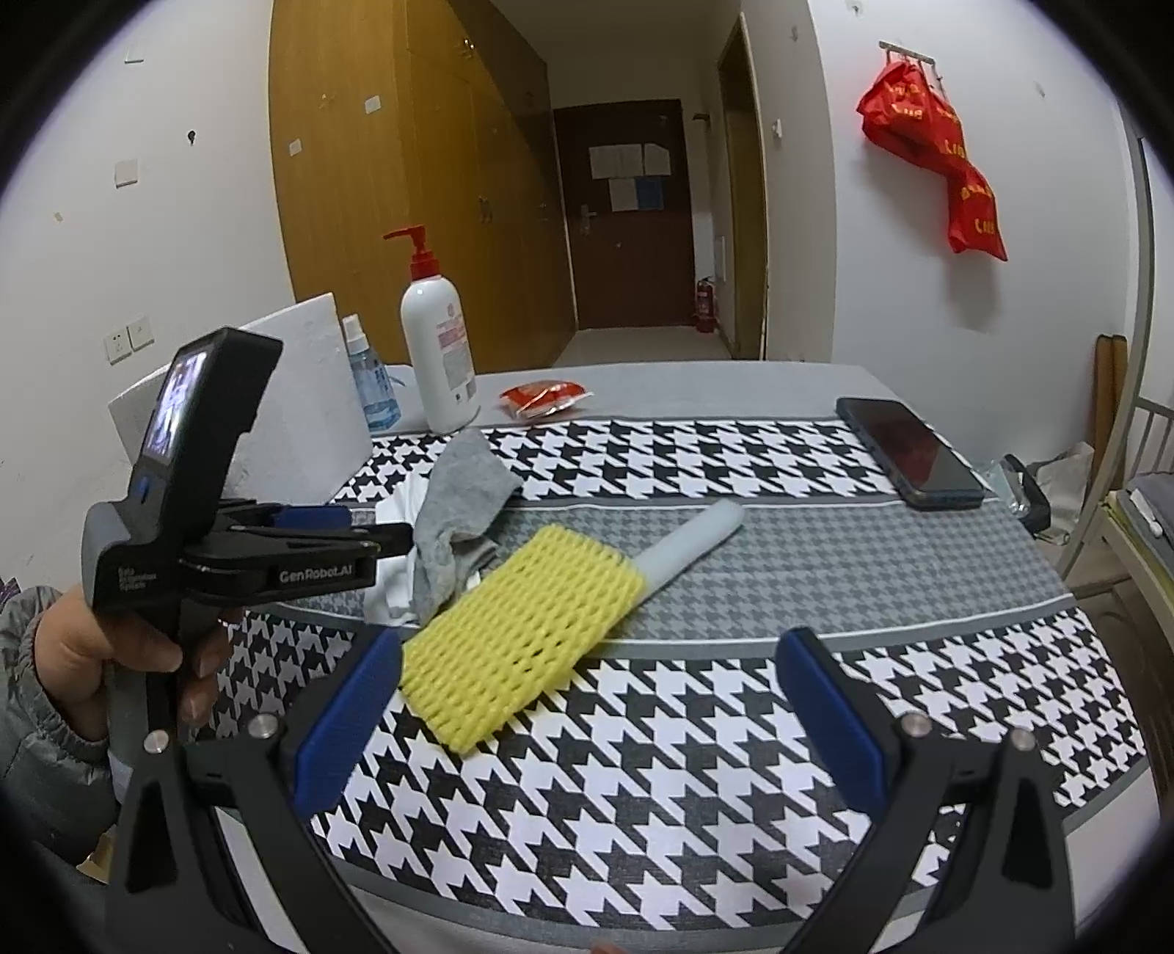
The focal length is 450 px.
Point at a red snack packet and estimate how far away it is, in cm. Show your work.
Pixel: (540, 398)
Endpoints: (507, 407), (583, 387)
Span in the image = sqrt((583 - 507)**2 + (407 - 387)**2) = 79 px
True span ~ 7.4 cm
Depth = focal length * true span / span in the image = 450 * 7.4 / 79 = 42.2 cm
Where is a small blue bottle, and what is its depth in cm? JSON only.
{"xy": [376, 395], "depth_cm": 43.3}
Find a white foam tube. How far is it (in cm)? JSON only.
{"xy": [711, 528], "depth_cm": 24.1}
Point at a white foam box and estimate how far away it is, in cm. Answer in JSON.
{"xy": [307, 442], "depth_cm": 30.4}
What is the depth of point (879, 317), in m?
1.031
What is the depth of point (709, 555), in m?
0.239
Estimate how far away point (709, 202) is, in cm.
292.3
